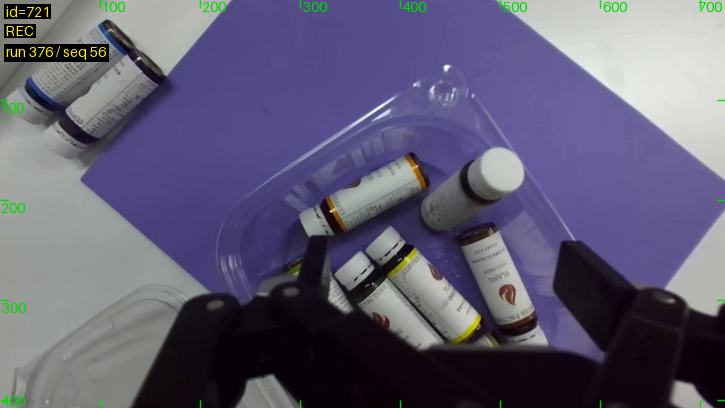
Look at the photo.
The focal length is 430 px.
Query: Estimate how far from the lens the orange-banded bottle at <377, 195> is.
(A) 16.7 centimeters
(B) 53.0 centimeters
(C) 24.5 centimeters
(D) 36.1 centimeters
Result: (C) 24.5 centimeters
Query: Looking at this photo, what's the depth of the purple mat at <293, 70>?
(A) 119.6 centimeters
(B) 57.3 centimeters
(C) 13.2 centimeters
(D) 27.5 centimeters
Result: (D) 27.5 centimeters
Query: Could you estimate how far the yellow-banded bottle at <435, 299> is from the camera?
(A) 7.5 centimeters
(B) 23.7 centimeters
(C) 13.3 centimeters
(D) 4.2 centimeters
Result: (B) 23.7 centimeters
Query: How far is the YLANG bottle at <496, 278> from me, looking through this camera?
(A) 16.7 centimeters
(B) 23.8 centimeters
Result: (B) 23.8 centimeters
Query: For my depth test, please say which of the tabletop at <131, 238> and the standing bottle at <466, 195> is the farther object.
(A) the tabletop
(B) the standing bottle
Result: (A) the tabletop
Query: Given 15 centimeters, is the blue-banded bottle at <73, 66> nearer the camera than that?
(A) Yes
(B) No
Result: (B) No
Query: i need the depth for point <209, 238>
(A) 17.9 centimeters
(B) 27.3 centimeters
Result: (B) 27.3 centimeters
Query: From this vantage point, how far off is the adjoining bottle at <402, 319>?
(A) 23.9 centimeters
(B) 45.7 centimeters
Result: (A) 23.9 centimeters
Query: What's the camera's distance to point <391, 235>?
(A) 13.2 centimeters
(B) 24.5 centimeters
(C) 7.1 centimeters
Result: (B) 24.5 centimeters
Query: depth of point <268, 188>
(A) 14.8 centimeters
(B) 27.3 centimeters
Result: (B) 27.3 centimeters
